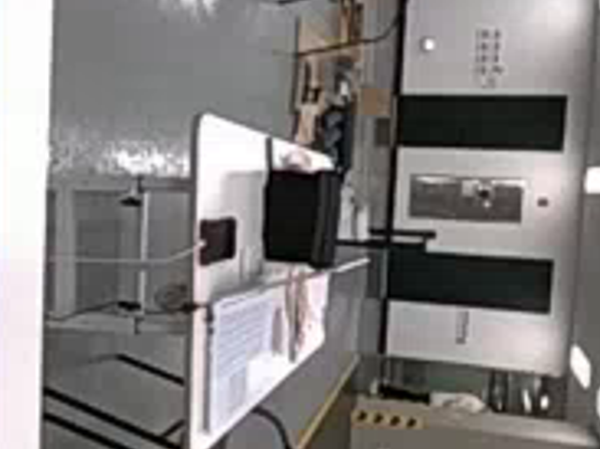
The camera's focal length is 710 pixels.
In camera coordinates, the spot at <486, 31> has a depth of 323 in.
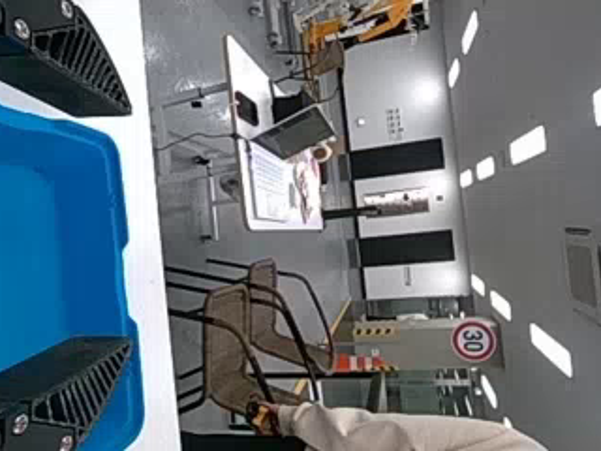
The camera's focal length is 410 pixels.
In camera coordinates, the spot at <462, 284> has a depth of 317 in.
